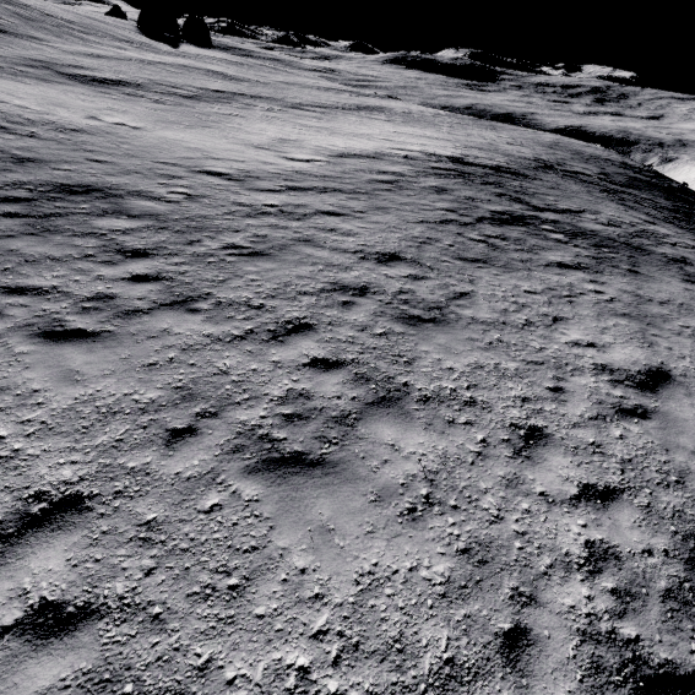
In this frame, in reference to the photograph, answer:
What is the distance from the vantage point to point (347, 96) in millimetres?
45464

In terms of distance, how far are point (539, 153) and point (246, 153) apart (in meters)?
24.5

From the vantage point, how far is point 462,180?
1847 cm

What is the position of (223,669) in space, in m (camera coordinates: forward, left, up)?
(3.14, 0.97, -2.54)

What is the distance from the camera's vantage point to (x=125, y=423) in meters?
4.91

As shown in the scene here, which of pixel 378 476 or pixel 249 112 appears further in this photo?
pixel 249 112

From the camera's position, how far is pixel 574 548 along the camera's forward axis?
4282mm

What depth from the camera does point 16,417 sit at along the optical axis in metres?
4.80

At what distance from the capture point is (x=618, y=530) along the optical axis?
4.52 m

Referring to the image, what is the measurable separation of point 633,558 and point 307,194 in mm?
12581

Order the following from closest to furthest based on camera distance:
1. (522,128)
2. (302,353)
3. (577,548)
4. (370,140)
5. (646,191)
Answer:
(577,548), (302,353), (370,140), (646,191), (522,128)

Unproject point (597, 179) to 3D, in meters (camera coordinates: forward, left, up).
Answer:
(27.03, -17.69, 11.87)

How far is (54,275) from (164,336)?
9.53 feet

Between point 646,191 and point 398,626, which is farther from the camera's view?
point 646,191

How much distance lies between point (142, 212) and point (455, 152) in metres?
20.5

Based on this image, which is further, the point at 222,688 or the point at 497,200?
the point at 497,200

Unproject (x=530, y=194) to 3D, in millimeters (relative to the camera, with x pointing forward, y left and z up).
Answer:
(19002, -9037, 7567)

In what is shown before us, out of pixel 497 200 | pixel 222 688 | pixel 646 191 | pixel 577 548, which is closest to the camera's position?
pixel 222 688

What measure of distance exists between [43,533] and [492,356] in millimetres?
6635

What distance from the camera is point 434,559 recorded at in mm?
4010

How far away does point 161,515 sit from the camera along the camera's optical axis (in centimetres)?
406

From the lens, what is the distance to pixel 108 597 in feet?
11.3

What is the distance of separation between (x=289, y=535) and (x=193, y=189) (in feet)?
36.9
